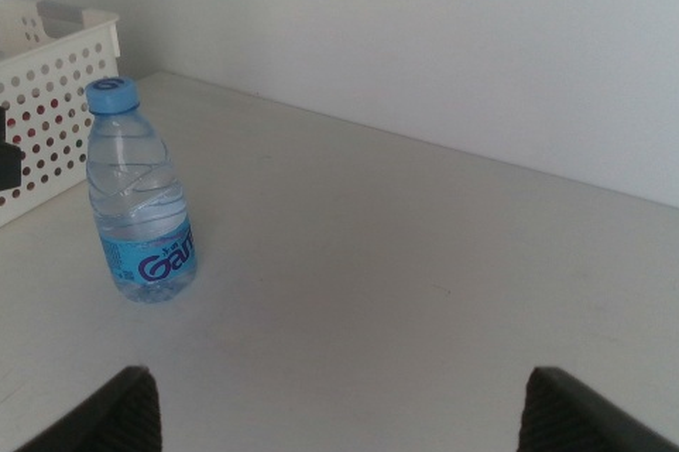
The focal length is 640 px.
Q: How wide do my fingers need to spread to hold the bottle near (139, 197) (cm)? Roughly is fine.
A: It measures about 6 cm.
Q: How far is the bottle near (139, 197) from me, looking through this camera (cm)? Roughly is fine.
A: 43 cm from the camera.
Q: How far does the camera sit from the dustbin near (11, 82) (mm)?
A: The dustbin near (11, 82) sits about 533 mm away.
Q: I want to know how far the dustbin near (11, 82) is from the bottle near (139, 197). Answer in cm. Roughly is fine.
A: roughly 19 cm
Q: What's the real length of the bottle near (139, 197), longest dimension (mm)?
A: close to 165 mm
